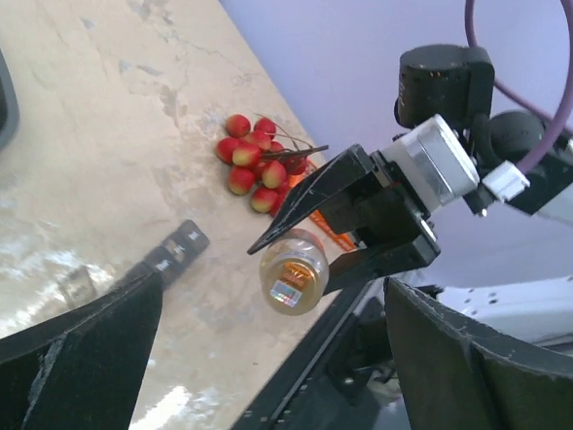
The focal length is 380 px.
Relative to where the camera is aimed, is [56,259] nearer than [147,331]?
No

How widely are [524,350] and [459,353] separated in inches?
0.50

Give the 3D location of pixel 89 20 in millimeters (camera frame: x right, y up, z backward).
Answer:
(-269, 266, -522)

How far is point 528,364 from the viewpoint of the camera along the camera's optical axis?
6.6cm

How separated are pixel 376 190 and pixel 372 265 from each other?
57 mm

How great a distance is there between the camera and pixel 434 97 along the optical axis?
291 millimetres

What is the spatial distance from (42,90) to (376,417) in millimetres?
602

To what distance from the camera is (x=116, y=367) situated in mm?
107

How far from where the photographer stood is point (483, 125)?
29.6 centimetres

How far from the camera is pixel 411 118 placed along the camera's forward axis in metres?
0.311

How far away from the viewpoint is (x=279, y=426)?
43.2 centimetres

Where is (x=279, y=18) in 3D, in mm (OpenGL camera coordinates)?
(-14, 407, -789)

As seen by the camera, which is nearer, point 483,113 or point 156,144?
point 483,113

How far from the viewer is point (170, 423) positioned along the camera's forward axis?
360 mm

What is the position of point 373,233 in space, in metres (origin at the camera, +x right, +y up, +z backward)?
(0.074, -0.016, -0.323)

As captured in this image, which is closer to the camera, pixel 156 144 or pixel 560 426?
pixel 560 426

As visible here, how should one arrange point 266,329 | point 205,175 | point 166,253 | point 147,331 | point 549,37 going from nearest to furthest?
point 147,331, point 166,253, point 266,329, point 205,175, point 549,37

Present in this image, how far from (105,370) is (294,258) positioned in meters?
0.149

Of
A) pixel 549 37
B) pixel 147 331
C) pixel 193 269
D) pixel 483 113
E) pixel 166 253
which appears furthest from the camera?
pixel 549 37

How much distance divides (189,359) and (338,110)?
578 mm

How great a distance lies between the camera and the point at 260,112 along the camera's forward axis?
70.3cm

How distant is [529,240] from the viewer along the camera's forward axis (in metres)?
0.693

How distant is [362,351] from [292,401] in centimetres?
15.0
